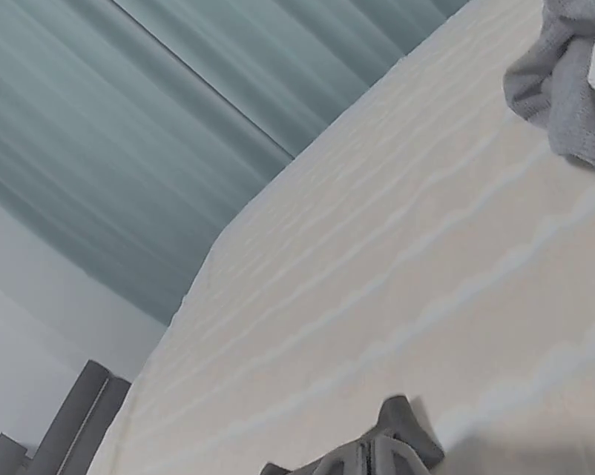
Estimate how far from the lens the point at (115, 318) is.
241 centimetres
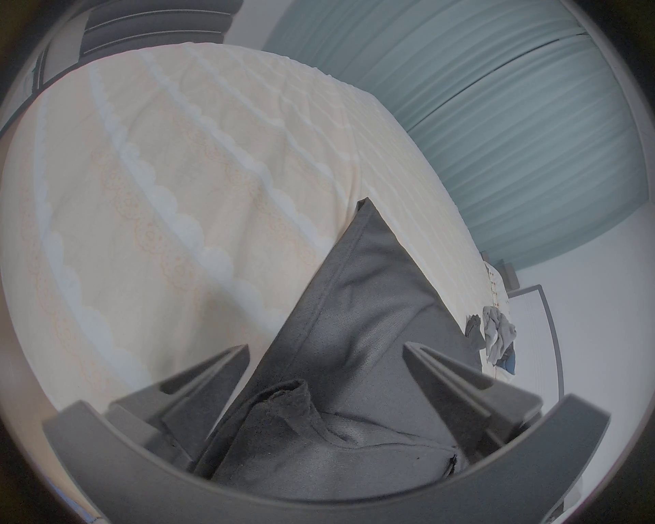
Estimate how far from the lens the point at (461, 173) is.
108 centimetres
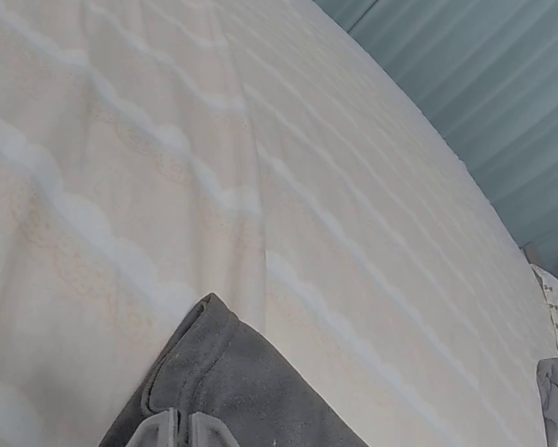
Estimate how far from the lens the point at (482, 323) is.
43 centimetres
